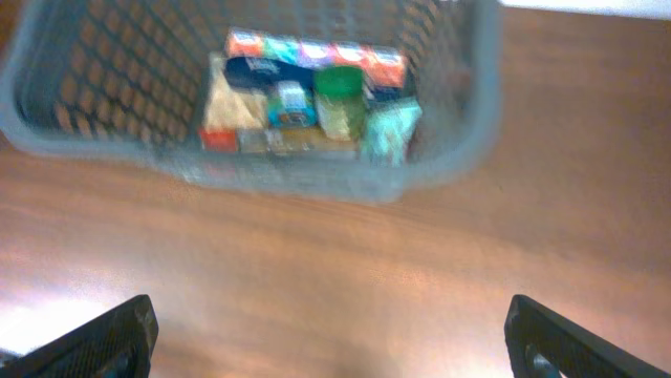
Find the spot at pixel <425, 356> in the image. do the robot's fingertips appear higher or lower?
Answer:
Higher
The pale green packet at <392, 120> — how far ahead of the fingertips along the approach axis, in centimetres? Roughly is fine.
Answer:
Roughly 40 centimetres
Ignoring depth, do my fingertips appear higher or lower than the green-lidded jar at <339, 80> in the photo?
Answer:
Lower
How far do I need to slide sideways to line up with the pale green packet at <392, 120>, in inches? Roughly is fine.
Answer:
Right by 3 inches
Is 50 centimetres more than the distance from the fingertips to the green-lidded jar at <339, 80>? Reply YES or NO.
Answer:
YES
